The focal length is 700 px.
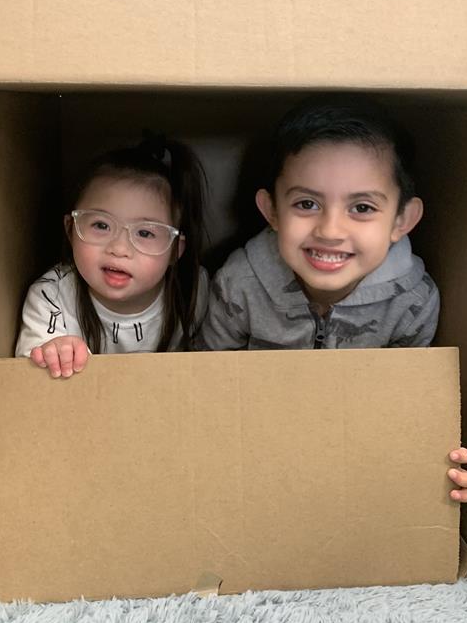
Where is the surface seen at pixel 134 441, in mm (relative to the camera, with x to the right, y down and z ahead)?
(-90, 118, 641)

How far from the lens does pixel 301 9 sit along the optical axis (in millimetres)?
558

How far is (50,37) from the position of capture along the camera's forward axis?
539mm

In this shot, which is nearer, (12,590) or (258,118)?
(12,590)

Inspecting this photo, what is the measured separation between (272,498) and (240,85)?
0.37m

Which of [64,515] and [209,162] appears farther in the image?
[209,162]

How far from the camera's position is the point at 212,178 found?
110 centimetres

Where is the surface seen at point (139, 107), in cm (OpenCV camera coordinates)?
(-14, -31, 105)

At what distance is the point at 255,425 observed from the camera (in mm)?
651

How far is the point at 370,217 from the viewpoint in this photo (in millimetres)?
776

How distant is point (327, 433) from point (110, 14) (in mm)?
408

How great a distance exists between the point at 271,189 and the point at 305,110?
0.36ft

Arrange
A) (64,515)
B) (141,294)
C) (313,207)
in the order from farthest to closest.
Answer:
(141,294), (313,207), (64,515)

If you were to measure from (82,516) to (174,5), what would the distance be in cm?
44

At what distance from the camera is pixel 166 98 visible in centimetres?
102

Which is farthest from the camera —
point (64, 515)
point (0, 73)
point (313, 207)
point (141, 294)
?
point (141, 294)

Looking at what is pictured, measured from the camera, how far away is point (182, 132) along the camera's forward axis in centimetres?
108

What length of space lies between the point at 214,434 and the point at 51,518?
0.16 meters

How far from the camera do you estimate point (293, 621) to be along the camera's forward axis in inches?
24.3

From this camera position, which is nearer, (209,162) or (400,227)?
(400,227)

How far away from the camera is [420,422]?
2.21 feet

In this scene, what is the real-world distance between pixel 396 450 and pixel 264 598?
0.18m

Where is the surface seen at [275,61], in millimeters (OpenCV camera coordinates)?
(34, -200, 557)
